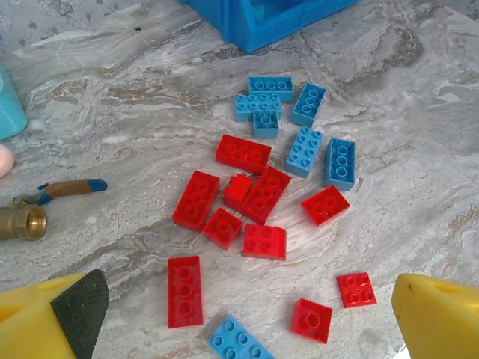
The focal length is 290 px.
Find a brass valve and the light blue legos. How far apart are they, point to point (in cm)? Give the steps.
Brass valve: pixel (22, 220), depth ~ 29.4 cm
Light blue legos: pixel (307, 149), depth ~ 37.0 cm
Difference in the image plane ~ 31.4 cm
Depth difference = 37.0 - 29.4 = 7.6 cm
Total distance = sqrt(difference in the image plane**2 + depth difference**2) = sqrt(31.4**2 + 7.6**2) = 32.3 cm
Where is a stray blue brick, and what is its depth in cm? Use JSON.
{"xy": [239, 340], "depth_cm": 26.7}
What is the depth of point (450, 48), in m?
0.517
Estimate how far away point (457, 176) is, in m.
0.386
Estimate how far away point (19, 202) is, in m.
0.319
